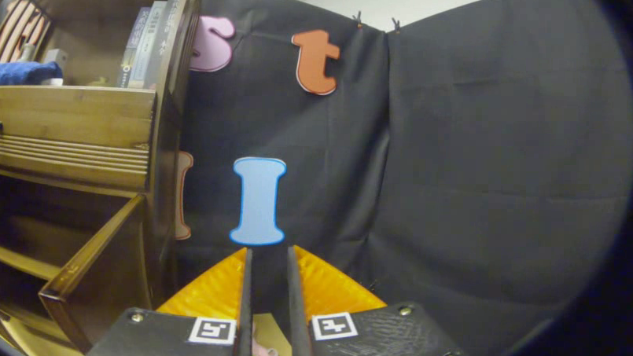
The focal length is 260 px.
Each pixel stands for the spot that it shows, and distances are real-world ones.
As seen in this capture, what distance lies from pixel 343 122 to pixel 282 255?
1.742 ft

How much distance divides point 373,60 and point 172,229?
37.68 inches

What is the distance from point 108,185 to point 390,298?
87.3 centimetres

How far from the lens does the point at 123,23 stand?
1.443ft

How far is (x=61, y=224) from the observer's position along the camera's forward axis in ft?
1.416

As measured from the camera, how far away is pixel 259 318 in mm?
747

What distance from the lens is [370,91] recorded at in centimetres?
86.4

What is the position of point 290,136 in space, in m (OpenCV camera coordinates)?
(-0.077, -0.142, 0.741)

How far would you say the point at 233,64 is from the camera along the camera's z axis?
64.1cm

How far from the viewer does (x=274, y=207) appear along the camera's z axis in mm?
730

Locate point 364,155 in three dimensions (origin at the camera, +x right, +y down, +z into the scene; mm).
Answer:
(169, -83, 861)

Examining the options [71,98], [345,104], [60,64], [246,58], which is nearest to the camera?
[71,98]

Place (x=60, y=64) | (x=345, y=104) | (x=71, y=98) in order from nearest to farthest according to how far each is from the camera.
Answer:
(x=71, y=98) < (x=60, y=64) < (x=345, y=104)

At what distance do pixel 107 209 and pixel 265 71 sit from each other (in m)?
0.664

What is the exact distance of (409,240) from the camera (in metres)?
0.752

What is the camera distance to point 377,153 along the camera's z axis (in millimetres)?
885

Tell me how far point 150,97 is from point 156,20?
25.3 cm

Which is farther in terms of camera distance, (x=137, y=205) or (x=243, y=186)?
(x=243, y=186)

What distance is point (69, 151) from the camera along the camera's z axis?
0.665 ft

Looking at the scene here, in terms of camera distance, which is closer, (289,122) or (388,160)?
(289,122)

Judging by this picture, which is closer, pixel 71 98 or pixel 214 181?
pixel 71 98

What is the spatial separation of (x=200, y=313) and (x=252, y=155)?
2.103 feet

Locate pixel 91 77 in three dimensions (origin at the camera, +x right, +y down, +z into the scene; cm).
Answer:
(-61.2, -30.3, 42.8)
